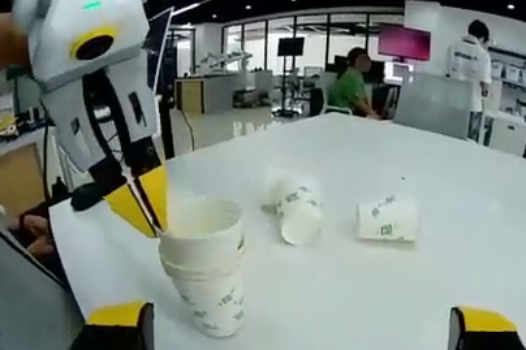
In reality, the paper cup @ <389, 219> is 2.2 in wide.
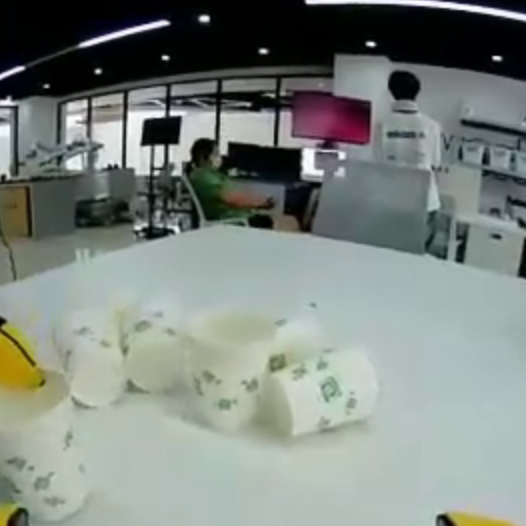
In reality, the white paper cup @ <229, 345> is 2.4 in wide.
